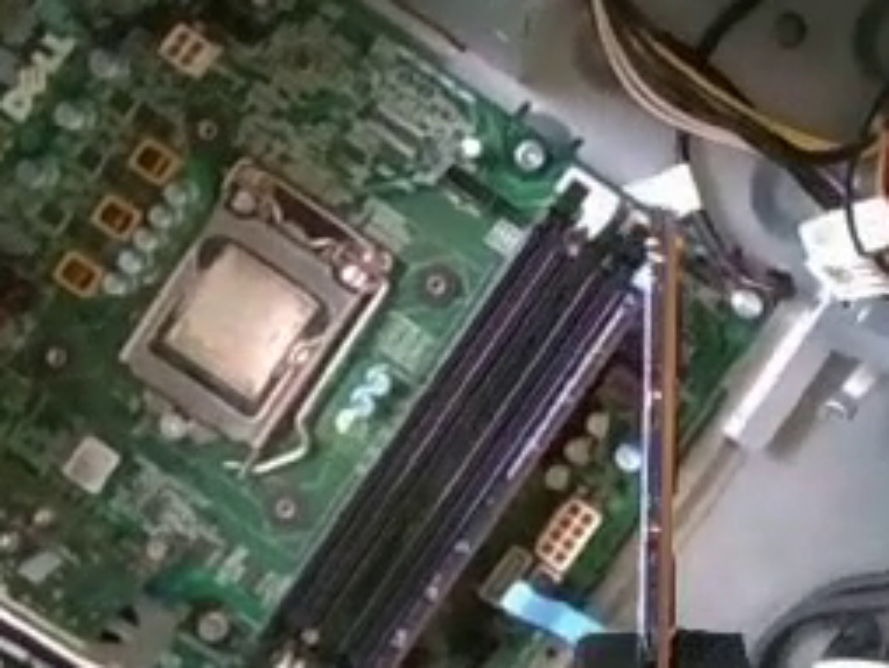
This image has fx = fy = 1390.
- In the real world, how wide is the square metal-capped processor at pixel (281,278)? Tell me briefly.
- Around 5.0 centimetres across.
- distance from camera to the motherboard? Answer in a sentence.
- The depth is 38.2 centimetres.
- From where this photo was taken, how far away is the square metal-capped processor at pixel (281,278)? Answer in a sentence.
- It's roughly 37.5 centimetres from the lens.
